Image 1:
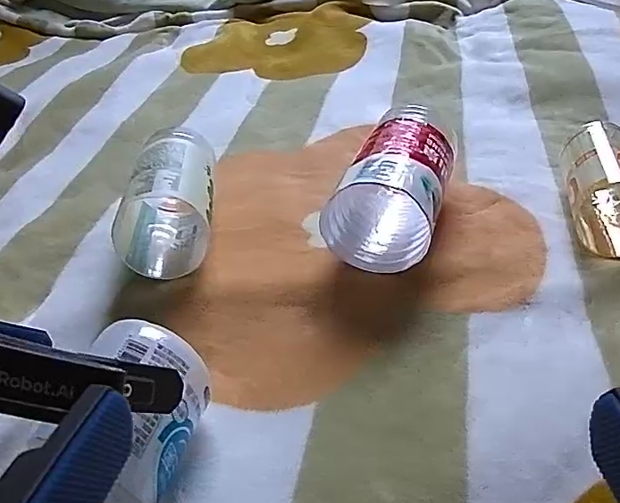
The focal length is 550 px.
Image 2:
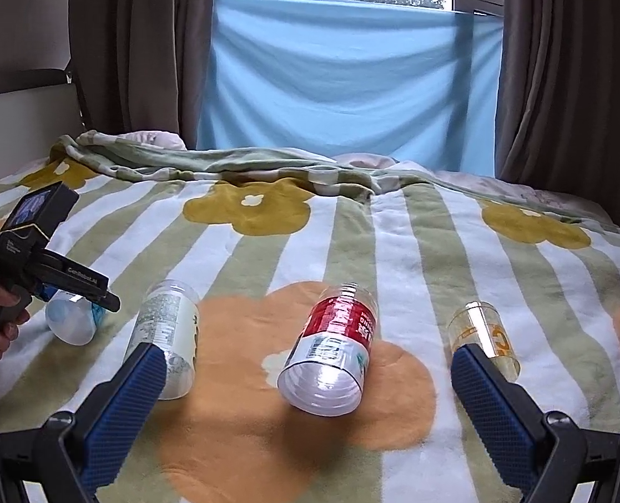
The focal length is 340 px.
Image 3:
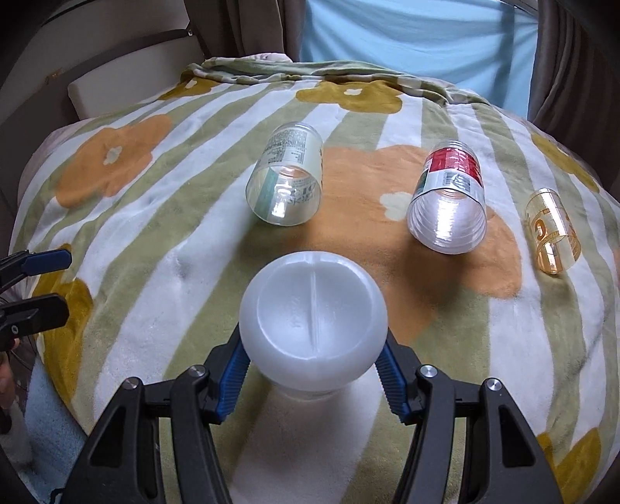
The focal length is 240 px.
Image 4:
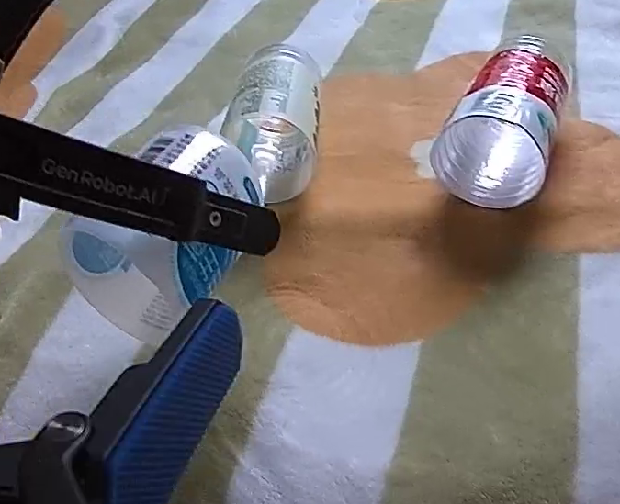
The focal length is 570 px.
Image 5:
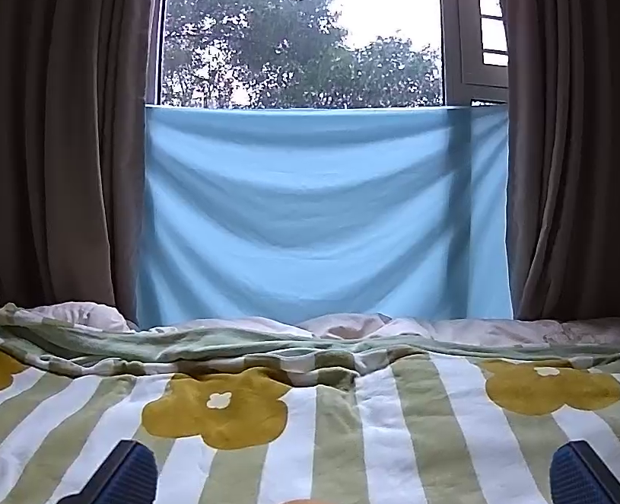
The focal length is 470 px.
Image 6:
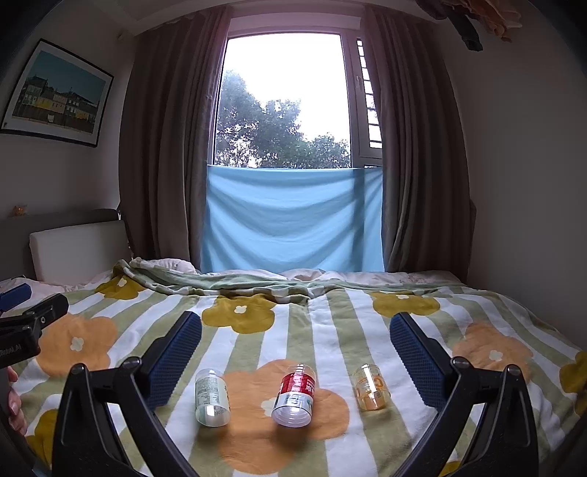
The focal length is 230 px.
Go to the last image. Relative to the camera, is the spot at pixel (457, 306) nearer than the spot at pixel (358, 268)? Yes.
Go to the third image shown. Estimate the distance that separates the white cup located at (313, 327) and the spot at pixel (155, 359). My estimate is 139 mm.
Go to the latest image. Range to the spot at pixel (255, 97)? Roughly 1193 mm.
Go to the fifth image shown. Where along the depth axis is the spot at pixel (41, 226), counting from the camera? About 1140 mm from the camera.
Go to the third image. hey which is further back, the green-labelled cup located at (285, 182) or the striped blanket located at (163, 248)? The striped blanket lies farther out.
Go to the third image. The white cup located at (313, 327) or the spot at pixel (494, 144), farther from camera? The spot at pixel (494, 144) sits farther back.
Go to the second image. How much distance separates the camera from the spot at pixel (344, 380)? Roughly 234 mm from the viewpoint.
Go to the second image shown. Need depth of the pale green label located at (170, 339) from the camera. About 251 mm from the camera.
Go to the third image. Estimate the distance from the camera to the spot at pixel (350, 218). Looks like 213 mm.
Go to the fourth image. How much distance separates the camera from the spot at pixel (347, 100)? It's 434 mm away.
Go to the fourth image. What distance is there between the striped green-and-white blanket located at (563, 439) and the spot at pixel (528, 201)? It comes to 157 mm.
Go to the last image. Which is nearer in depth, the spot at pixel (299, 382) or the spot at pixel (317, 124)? The spot at pixel (299, 382) is closer to the camera.
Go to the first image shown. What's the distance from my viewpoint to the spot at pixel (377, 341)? Its depth is about 290 mm.
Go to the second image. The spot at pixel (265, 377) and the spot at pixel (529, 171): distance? Approximately 1072 mm.
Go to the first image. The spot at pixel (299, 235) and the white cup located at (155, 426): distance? Close to 192 mm.
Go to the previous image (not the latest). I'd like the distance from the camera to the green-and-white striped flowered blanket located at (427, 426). 630 mm or so.
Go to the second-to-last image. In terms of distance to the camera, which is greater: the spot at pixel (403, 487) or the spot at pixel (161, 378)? The spot at pixel (161, 378), I'd say.
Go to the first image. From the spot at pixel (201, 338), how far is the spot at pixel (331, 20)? I get 535 mm.
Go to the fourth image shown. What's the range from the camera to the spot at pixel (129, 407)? About 91 mm from the camera.
